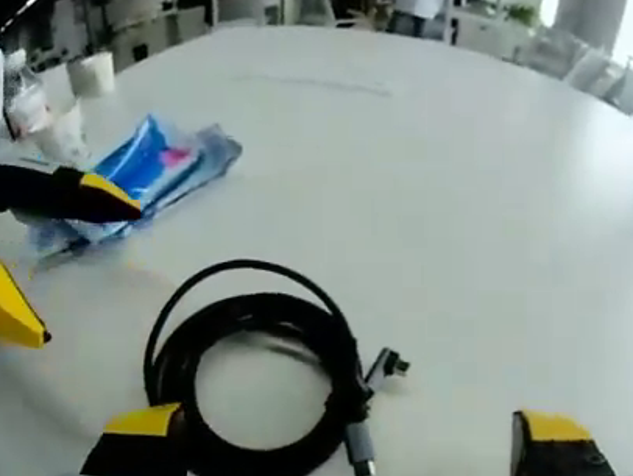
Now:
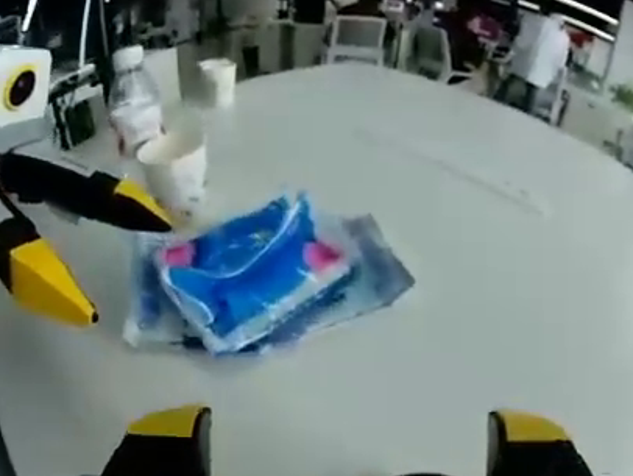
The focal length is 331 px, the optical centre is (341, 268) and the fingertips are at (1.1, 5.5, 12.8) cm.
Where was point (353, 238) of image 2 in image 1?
[201, 139]
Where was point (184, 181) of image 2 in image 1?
[65, 139]
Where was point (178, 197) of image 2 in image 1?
[62, 153]
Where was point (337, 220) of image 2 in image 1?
[193, 134]
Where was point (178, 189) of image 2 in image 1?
[61, 146]
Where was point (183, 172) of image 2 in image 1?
[62, 131]
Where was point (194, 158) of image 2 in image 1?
[70, 116]
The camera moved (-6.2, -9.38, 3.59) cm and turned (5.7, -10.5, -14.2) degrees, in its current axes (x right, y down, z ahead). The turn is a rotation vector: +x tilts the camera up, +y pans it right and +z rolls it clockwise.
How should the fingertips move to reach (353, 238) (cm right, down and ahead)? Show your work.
Match in image 1: (201, 139)
Lens distortion: too large to triangulate
Depth ≈ 28.3 cm
Right of the camera = (x - centre x) · depth / focal length = (353 - 341) · 28.3 / 331 = 1.0 cm
Down from the camera = (y - centre y) · depth / focal length = (238 - 268) · 28.3 / 331 = -2.6 cm
Offset = (right, down, depth) - fingertips = (1.0, -2.6, 28.3) - (1.1, 5.5, 12.8) = (-0.1, -8.1, 15.5) cm
Is that point where the fingertips would close? no
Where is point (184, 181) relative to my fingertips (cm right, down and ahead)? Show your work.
Match in image 1: (65, 139)
Lens distortion: too large to triangulate
Depth ≈ 26.0 cm
Right of the camera ≈ -13.8 cm
Down from the camera ≈ -7.6 cm
Offset = (right, down, depth) - fingertips = (-13.8, -7.6, 26.0) - (1.1, 5.5, 12.8) = (-14.9, -13.1, 13.2) cm
Is that point where the fingertips would close? no
